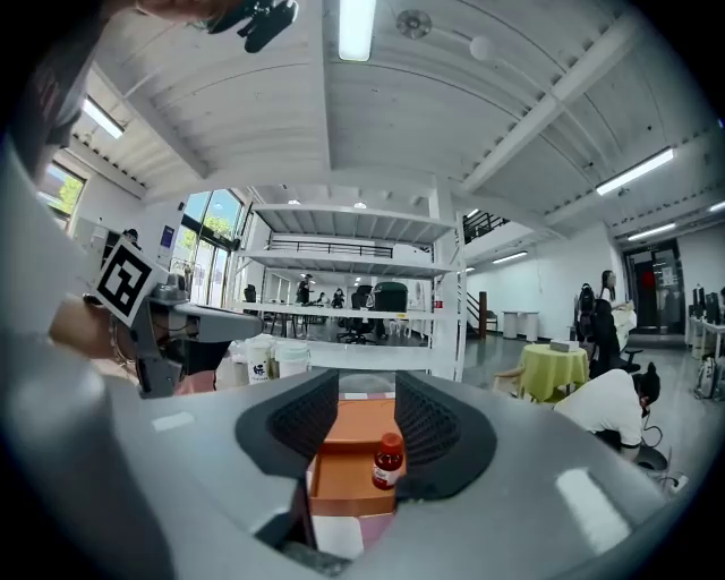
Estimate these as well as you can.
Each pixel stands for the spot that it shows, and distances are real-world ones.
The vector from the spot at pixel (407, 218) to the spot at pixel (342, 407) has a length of 140 centimetres.
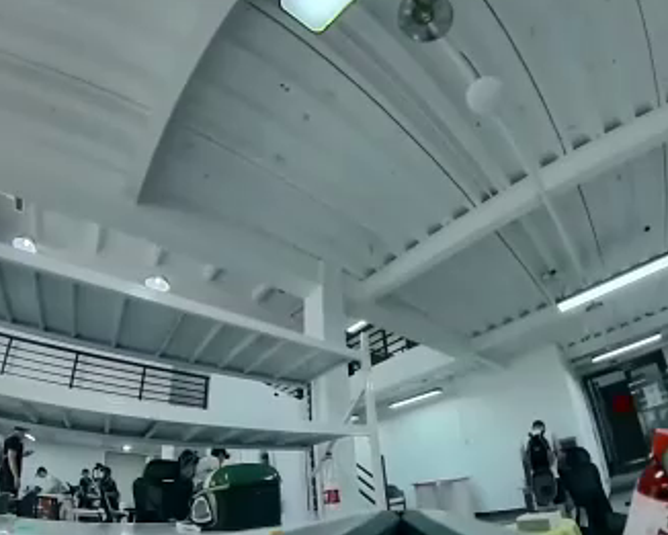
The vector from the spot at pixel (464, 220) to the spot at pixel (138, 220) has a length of 210 centimetres.
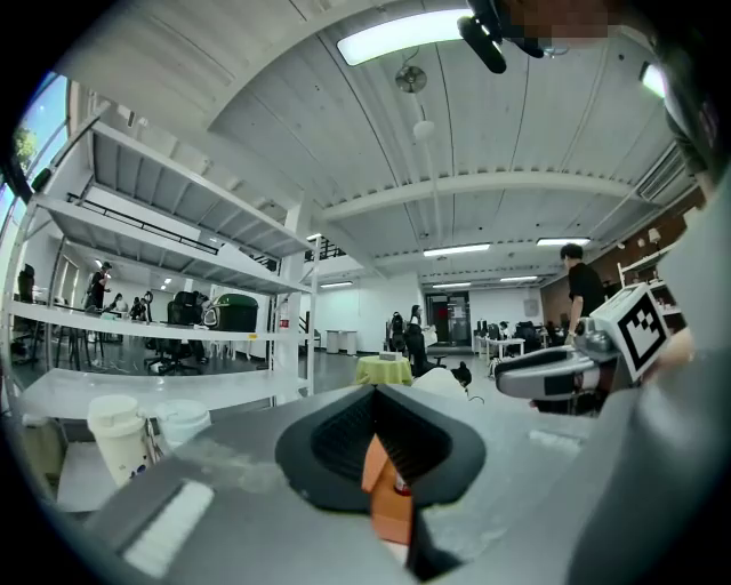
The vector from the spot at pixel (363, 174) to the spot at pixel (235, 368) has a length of 359 centimetres.
